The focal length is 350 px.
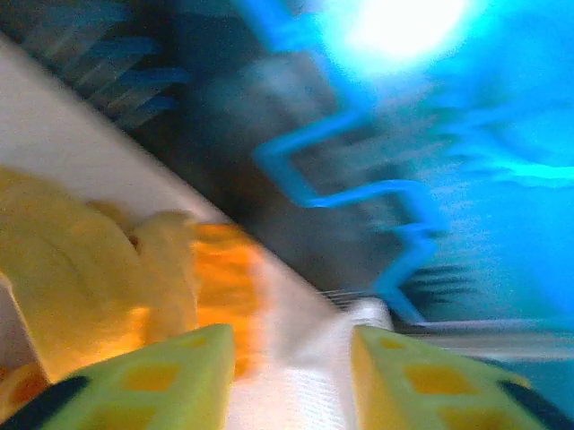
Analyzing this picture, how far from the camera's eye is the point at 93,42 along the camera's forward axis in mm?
341

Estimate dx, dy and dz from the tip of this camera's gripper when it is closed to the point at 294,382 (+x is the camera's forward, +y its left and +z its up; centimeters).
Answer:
(50.7, -1.2, -25.5)

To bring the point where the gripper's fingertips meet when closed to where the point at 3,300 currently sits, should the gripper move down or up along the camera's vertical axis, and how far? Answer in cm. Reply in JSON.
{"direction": "down", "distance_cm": 4.4}

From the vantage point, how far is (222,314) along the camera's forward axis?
513 millimetres

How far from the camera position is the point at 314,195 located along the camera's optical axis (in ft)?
1.57

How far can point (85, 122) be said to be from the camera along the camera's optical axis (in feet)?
1.34

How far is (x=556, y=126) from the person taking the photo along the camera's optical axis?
0.33 meters

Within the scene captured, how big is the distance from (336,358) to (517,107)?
1.609 feet

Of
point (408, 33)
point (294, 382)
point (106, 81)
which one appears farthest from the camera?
point (294, 382)

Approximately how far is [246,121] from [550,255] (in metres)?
0.47

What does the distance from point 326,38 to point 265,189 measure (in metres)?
0.23

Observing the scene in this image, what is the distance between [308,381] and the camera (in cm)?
57.5

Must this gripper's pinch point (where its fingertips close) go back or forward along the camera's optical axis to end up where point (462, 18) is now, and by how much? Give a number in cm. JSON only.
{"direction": "forward", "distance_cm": 17.9}

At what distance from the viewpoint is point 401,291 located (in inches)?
26.20

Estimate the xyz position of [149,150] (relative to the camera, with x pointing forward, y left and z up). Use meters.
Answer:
(0.457, 0.181, 0.084)

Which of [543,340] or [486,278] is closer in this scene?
[486,278]

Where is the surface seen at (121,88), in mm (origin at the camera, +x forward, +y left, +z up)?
(381, 182, 139)

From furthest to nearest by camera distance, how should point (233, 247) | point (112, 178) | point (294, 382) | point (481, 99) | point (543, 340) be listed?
point (543, 340)
point (294, 382)
point (233, 247)
point (112, 178)
point (481, 99)

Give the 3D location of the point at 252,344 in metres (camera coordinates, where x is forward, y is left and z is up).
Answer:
(0.556, 0.055, -0.208)

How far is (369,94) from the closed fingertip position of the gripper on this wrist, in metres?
0.30

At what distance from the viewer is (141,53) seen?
34.3cm

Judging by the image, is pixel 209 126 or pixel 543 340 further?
pixel 543 340

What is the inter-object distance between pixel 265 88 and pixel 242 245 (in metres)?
0.28

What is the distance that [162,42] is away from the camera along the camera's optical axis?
0.33m

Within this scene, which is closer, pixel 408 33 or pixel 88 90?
pixel 408 33

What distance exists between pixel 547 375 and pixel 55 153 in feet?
2.99

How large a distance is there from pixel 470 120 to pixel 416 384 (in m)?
0.34
